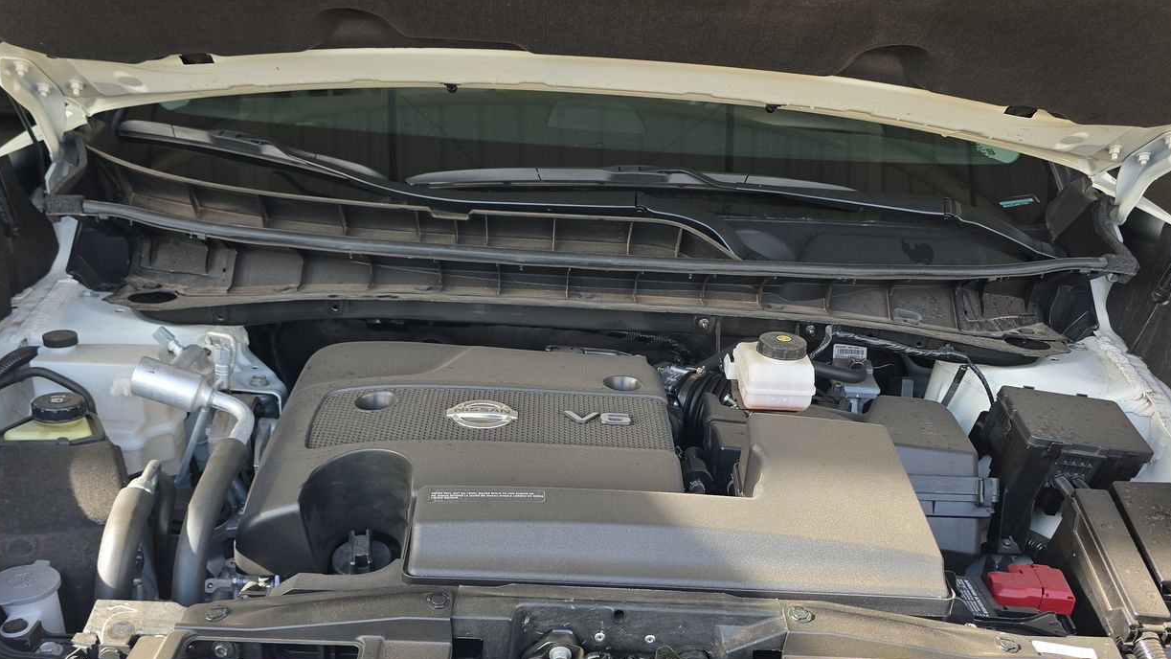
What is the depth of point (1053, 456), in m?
1.08
